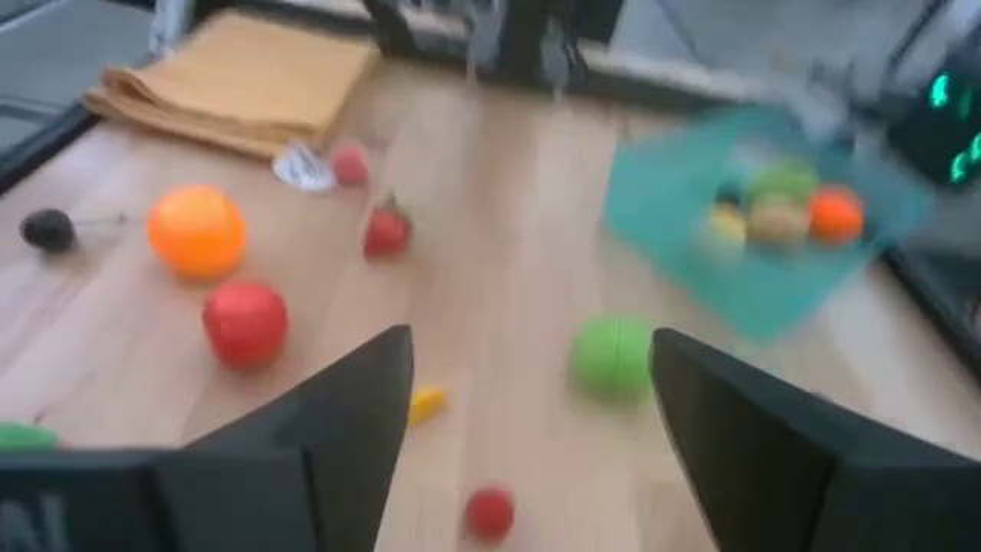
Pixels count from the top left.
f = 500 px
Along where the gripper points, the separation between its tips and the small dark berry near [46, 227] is 197 millimeters.
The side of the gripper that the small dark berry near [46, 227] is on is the left.
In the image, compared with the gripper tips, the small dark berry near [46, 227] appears higher.
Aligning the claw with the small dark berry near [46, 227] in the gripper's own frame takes 283 millimeters to the left and 26 millimeters down.
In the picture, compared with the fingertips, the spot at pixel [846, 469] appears lower.
